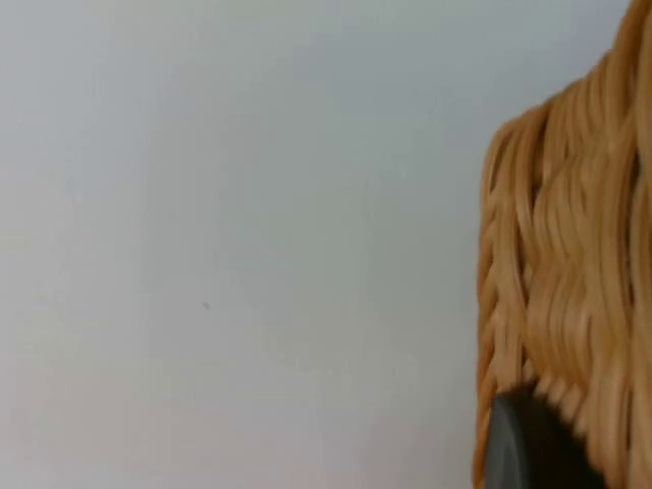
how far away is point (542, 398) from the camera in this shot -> The camera is 0.110 meters from point (542, 398).
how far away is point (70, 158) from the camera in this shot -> The camera is 0.176 meters from point (70, 158).
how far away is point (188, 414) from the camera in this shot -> The camera is 0.184 meters from point (188, 414).
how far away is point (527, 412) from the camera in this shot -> The camera is 0.105 meters from point (527, 412).
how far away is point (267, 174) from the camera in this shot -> The camera is 0.195 meters from point (267, 174).
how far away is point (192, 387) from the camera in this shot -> The camera is 0.185 meters from point (192, 387).
